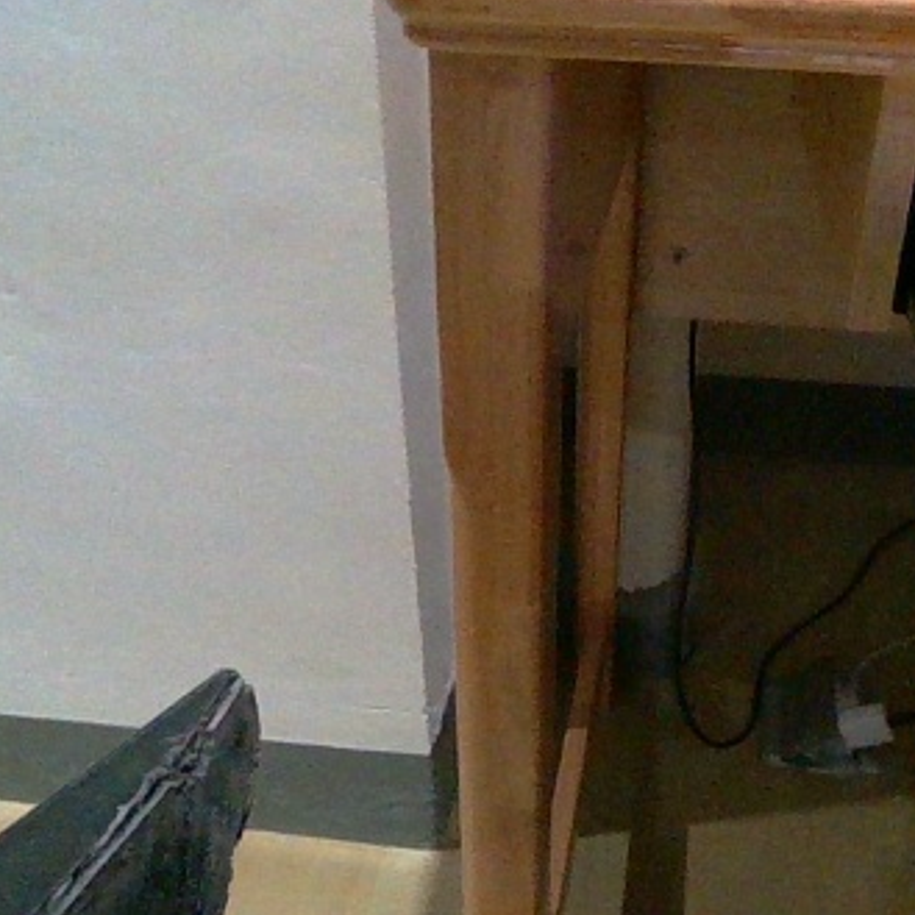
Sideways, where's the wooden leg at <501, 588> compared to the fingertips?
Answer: Left by 44 mm
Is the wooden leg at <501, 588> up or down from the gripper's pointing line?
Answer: Down
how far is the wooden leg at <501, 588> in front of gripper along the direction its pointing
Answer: 266 mm
